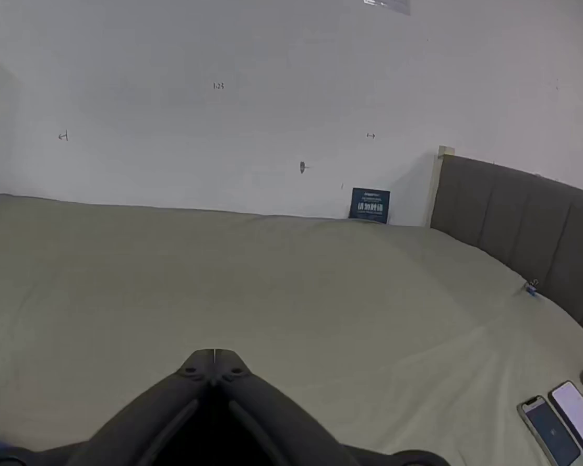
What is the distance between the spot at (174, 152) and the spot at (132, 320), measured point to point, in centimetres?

about 77.9 centimetres

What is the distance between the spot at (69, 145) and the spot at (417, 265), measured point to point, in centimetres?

about 128.8 centimetres

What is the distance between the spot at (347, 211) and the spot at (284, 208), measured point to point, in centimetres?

about 26.4 centimetres

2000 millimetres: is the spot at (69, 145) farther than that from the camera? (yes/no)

no

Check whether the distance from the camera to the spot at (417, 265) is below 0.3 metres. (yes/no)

no

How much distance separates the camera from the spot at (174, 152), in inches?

about 39.7 inches

